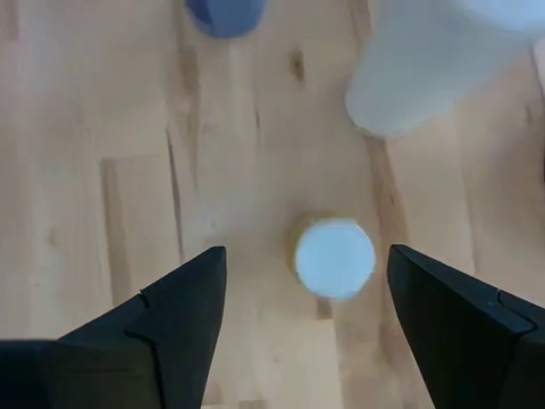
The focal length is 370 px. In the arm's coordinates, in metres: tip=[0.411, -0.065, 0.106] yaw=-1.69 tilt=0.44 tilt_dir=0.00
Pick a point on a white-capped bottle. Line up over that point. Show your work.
White-capped bottle: pixel (334, 258)
Where the gripper would land: (315, 261)
Gap right in the image ≈ 0.007 m
Gap up in the image ≈ 0.002 m
Image right, in the arm's axes = (cos(yaw), sin(yaw)) = (cos(-1.69), sin(-1.69)) = (-0.119, -0.993)
Image up, in the arm's axes = (-sin(yaw), cos(yaw)) = (0.993, -0.119)
Move = gap right × image right + gap up × image up = 0.007 × (-0.119, -0.993) + 0.002 × (0.993, -0.119) = (0.001, -0.007) m
Target = tip + move = (0.411, -0.065) + (0.001, -0.007) = (0.412, -0.072) m
Length of the move = √(0.001² + (-0.007)²) = 0.007 m
Lined up already (within 0.02 m)? 0.007 < 0.02, so yes
